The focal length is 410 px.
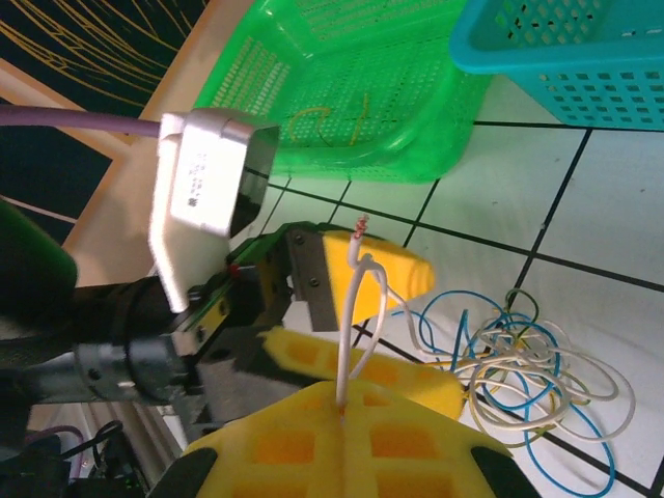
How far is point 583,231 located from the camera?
258mm

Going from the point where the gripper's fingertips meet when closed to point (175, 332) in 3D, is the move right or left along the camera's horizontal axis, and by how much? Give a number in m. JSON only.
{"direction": "left", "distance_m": 0.055}

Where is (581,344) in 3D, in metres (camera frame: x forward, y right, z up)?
(0.235, 0.144, -0.053)

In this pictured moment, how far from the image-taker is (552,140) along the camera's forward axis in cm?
29.6

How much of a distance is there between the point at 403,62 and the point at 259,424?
1.449 ft

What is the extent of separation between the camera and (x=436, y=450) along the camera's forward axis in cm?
6.5

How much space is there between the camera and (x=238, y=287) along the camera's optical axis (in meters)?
0.179

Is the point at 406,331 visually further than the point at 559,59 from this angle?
Yes

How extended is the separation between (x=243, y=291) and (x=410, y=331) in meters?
0.142

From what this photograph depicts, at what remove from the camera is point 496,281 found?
11.11 inches

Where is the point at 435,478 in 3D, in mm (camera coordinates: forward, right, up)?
(58, 15, -32)

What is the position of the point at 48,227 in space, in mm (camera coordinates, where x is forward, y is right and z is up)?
(587, -410, 37)

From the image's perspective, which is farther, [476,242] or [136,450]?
[136,450]

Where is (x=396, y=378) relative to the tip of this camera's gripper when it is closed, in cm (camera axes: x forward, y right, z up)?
(2.7, 1.7, -0.2)

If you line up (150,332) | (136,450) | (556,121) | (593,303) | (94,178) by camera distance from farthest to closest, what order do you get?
1. (94,178)
2. (136,450)
3. (556,121)
4. (593,303)
5. (150,332)

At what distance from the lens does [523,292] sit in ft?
0.878

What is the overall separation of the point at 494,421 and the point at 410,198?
0.192 metres

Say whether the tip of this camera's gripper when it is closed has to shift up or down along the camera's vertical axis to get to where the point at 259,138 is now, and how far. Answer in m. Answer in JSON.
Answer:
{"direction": "up", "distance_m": 0.074}

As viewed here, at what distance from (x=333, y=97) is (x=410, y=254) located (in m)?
0.336

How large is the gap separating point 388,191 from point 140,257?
480mm

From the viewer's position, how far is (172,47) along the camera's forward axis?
63.0cm

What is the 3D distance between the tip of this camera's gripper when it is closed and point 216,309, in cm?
8.1

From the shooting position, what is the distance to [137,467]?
44.3 cm

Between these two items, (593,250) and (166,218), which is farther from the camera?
(593,250)

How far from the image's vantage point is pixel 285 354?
0.119 metres

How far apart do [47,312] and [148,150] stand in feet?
1.803

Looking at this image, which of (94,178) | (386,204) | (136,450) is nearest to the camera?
(386,204)
